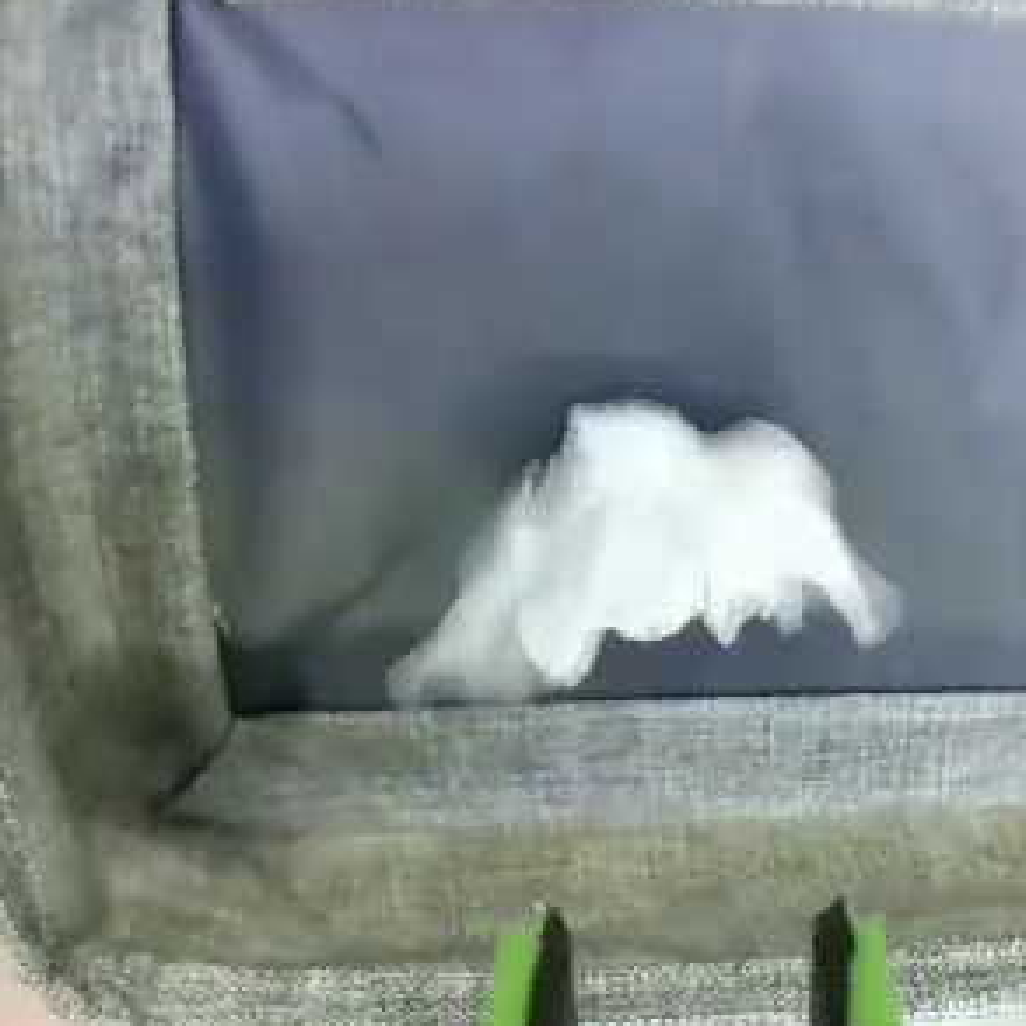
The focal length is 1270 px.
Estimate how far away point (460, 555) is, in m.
0.270
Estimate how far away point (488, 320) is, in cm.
24.3
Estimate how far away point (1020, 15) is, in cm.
21.7
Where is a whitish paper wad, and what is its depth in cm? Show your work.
Position in the image: (656, 551)
Edges: (608, 402), (645, 641)
Size in the image = √((645 − 608)² + (641 − 402)²) = 242 px
Physical size ≈ 5.4 cm
Depth = focal length × physical size ÷ size in the image = 1270 × 5.4 ÷ 242 = 28.3 cm
